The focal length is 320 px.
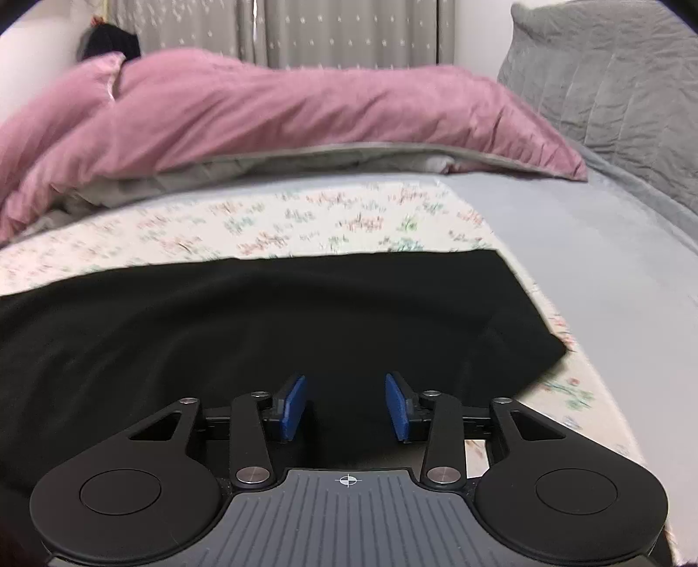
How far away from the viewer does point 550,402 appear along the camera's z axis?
0.171 m

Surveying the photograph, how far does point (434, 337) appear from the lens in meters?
0.205

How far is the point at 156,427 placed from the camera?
7.4cm

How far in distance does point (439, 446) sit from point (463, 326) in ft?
0.516

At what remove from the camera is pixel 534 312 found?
0.226m

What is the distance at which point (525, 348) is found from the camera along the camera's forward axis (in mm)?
196

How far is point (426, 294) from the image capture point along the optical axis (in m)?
0.241

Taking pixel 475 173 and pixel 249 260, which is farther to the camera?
pixel 475 173

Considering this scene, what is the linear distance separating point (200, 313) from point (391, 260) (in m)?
0.165

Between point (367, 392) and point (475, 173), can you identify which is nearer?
point (367, 392)

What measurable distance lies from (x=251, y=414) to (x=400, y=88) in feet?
1.898

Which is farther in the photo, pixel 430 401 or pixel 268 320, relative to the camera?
pixel 268 320

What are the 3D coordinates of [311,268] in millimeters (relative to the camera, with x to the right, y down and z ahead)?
(-33, -27, 270)

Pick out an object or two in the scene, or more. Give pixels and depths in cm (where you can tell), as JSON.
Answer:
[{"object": "grey blanket", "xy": [602, 244], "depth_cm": 33.0}, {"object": "grey quilted pillow", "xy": [610, 74]}, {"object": "pants", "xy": [261, 323], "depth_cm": 22.2}]

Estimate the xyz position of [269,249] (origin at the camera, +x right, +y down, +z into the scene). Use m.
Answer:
(-0.082, -0.052, 0.319)

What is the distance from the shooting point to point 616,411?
0.517 feet

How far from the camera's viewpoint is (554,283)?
0.267 meters

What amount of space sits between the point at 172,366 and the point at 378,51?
2181 mm
